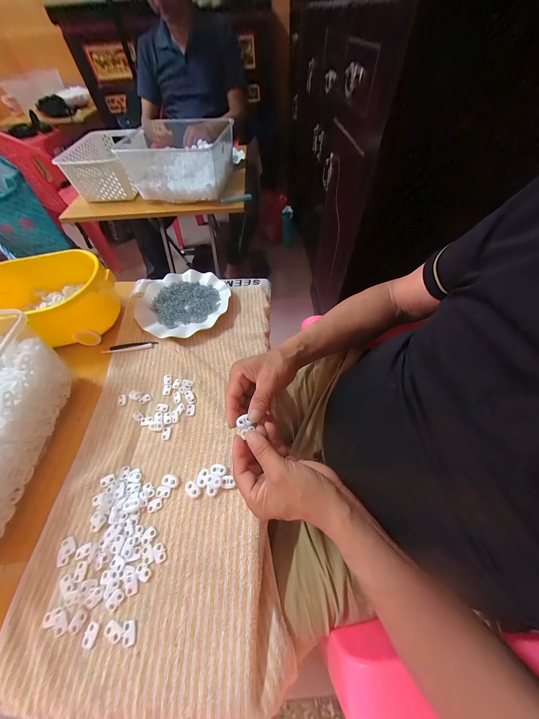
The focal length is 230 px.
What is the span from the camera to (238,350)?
413 mm

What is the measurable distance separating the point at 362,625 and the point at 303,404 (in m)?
0.281

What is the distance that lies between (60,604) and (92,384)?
29.5 cm

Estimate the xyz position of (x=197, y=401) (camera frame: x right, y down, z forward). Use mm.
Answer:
(-117, 69, 367)

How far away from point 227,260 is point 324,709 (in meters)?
1.749

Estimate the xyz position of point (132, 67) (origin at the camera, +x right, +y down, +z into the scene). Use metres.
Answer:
(-0.610, -1.298, 1.007)

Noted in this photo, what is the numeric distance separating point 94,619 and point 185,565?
10.0 centimetres

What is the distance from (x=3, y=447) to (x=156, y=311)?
0.292m

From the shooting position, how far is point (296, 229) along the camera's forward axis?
1370mm

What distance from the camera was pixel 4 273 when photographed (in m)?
0.422

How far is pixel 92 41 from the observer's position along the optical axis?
98.2 cm

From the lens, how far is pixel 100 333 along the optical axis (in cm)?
43.8

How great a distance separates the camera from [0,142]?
82.7 cm

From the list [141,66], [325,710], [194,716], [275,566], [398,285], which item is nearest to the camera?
[194,716]

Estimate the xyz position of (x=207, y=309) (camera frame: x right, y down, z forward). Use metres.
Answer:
(-0.126, -0.102, 0.462)

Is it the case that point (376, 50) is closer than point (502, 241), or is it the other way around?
point (502, 241)

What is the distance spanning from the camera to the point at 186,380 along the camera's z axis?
38.3 cm

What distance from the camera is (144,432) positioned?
1.133ft

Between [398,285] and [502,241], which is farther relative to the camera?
[398,285]

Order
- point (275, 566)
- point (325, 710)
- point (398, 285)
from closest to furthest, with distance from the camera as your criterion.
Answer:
point (275, 566), point (398, 285), point (325, 710)

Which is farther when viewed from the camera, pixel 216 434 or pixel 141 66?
pixel 141 66

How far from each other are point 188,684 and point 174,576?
82 mm

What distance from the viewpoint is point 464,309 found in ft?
0.770
